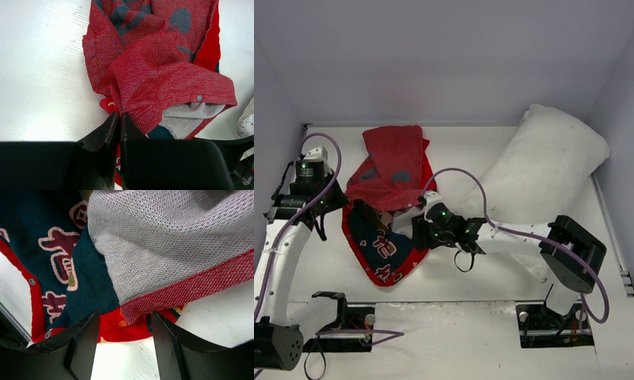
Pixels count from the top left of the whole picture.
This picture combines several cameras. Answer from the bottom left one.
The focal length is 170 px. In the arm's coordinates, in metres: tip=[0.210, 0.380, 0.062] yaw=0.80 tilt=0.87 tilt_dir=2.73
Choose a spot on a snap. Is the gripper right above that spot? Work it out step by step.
Snap: at (31, 281)
Going straight down, the gripper lands at: (131, 313)
Gap right in the image ≈ -0.161 m
Gap up in the image ≈ 0.033 m
Image right, in the arm's axes = (cos(yaw), sin(yaw)) = (cos(0.80), sin(0.80)) = (0.697, 0.717)
Image up, in the arm's axes = (-sin(yaw), cos(yaw)) = (-0.717, 0.697)
Move = gap right × image right + gap up × image up = -0.161 × (0.697, 0.717) + 0.033 × (-0.717, 0.697) = (-0.136, -0.092) m
New position = tip + move = (0.210, 0.380) + (-0.136, -0.092) = (0.074, 0.288) m
Distance to move = √((-0.136)² + (-0.092)²) = 0.164 m
Lined up (within 0.02 m)? 0.164 ≥ 0.02, so no
